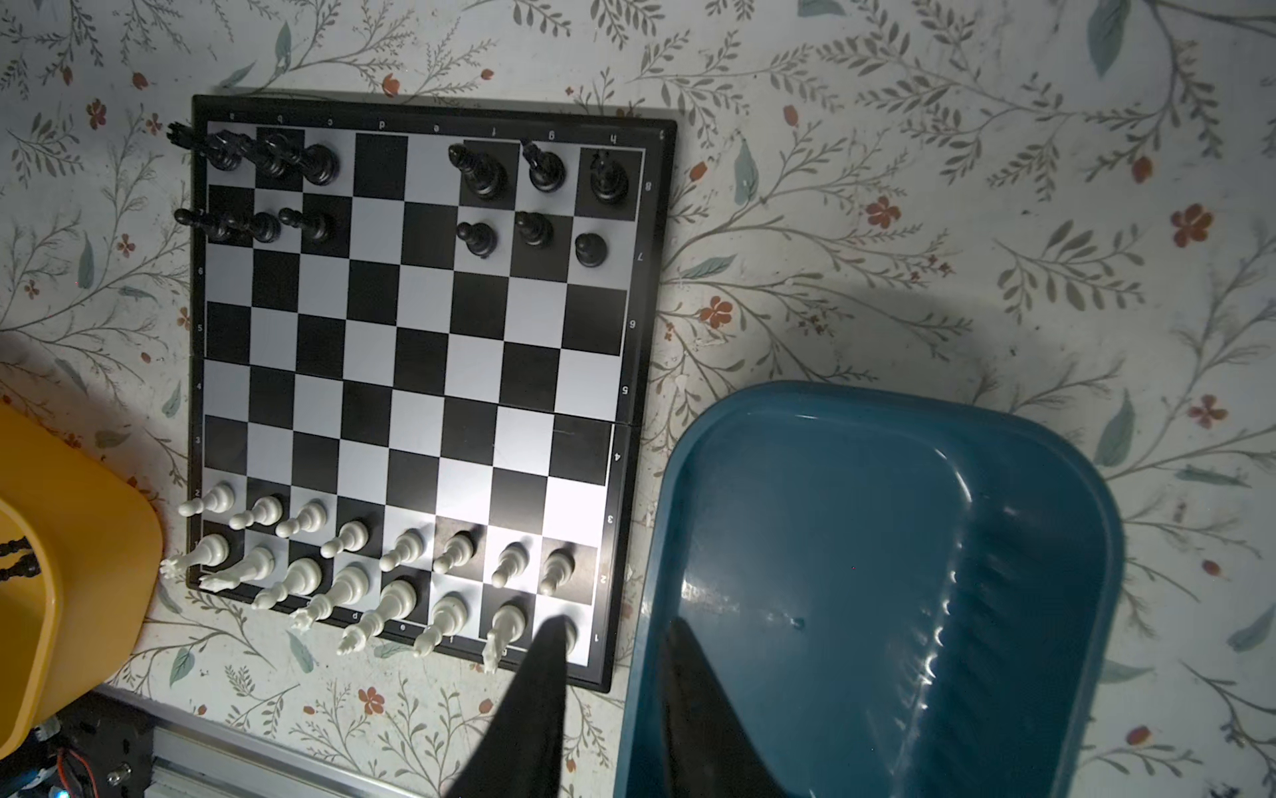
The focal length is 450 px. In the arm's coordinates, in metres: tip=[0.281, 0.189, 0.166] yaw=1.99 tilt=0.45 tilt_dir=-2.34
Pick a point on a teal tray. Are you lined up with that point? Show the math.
Teal tray: at (864, 554)
Going straight down, the gripper lands at: (660, 472)
Error right in the image ≈ 0.105 m
Error up in the image ≈ -0.036 m
Image right, in the arm's axes = (cos(yaw), sin(yaw)) = (cos(1.99), sin(1.99)) = (-0.407, 0.913)
Image up, in the arm's axes = (-sin(yaw), cos(yaw)) = (-0.913, -0.407)
Move = error right · image right + error up · image up = 0.105 · (-0.407, 0.913) + (-0.036) · (-0.913, -0.407) = (-0.010, 0.111) m
Target = tip + move = (0.281, 0.189) + (-0.010, 0.111) = (0.271, 0.300) m
Distance to move = √((-0.010)² + 0.111²) = 0.111 m
Lined up (within 0.02 m)? 0.111 ≥ 0.02, so no
